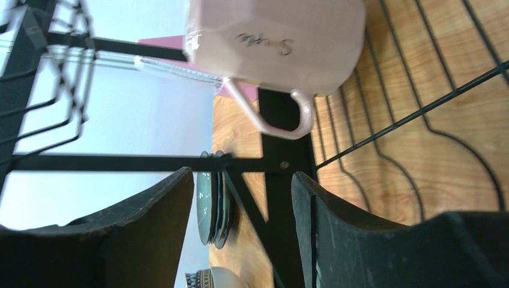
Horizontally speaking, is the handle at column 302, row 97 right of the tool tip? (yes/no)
yes
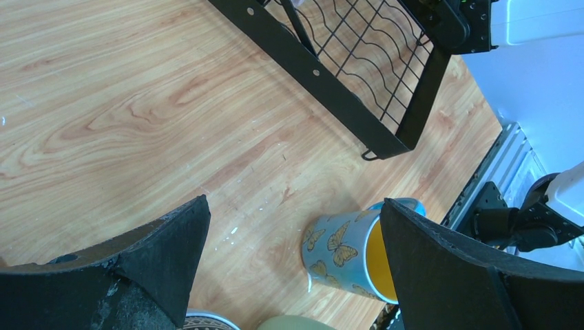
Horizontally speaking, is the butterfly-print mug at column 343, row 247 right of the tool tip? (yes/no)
yes
